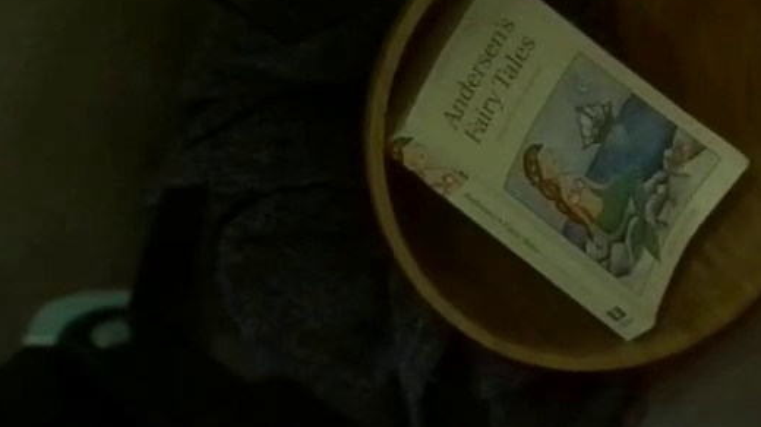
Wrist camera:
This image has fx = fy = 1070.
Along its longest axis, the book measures 197 millimeters.
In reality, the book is 132 millimeters wide.
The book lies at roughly 645 millimeters from the camera.
